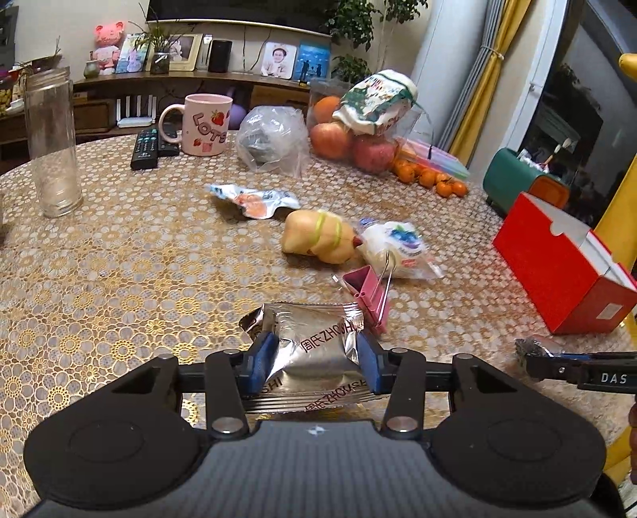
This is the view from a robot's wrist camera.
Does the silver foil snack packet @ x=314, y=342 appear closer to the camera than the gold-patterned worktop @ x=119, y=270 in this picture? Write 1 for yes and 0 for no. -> 1
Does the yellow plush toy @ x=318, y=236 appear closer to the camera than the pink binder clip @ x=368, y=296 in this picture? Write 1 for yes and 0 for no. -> 0
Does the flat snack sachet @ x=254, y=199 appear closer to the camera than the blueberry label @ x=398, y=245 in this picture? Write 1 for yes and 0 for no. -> 0
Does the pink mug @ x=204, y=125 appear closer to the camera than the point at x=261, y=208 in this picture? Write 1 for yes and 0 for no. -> 0
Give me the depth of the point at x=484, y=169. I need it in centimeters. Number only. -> 154.9
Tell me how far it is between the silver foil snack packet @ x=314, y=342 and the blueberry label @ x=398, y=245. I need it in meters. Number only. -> 0.182
